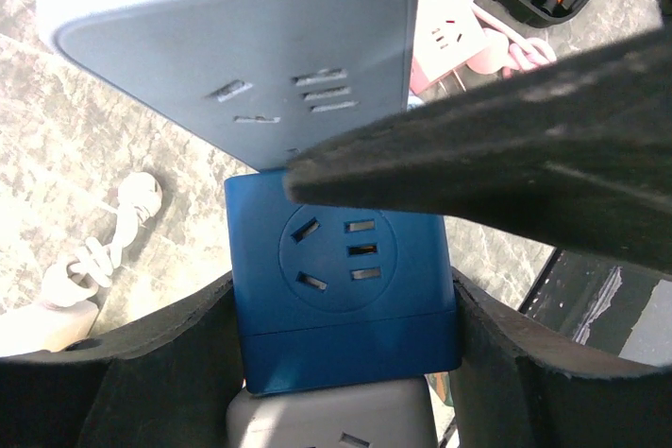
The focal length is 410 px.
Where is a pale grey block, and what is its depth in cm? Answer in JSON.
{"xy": [333, 420], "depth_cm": 10.3}
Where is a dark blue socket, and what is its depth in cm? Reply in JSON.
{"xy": [342, 278], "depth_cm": 10.6}
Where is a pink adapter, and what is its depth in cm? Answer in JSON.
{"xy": [451, 36], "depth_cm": 31.2}
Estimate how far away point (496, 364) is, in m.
0.083
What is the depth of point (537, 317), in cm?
40.4
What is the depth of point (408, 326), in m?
0.106
